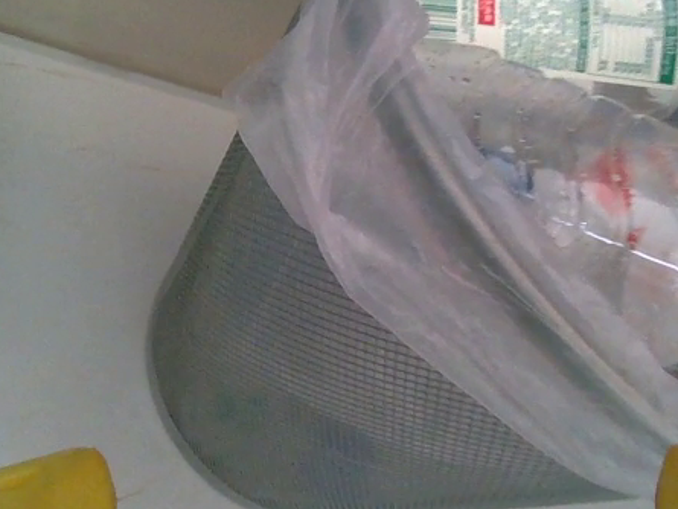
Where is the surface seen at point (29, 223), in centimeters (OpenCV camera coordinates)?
(-18.1, -1.8, 36.0)

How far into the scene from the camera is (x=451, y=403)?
0.514 feet

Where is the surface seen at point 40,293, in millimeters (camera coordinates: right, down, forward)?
(-168, 22, 345)

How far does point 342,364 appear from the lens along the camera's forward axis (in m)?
0.176

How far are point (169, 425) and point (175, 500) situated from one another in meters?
0.040

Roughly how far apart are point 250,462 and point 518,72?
0.655ft

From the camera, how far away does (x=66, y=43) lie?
43.4 centimetres

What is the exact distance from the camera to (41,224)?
363mm

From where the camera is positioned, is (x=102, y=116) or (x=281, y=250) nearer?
(x=281, y=250)

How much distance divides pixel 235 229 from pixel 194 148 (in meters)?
0.253

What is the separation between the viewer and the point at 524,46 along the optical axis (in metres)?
0.183

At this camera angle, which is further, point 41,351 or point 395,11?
point 41,351

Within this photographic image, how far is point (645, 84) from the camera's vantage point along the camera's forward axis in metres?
0.198

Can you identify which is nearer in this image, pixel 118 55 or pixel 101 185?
pixel 101 185

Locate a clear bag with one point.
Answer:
[389, 195]

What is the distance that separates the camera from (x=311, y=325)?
179 mm

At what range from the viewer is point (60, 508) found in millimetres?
82

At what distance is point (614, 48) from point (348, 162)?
0.405 feet
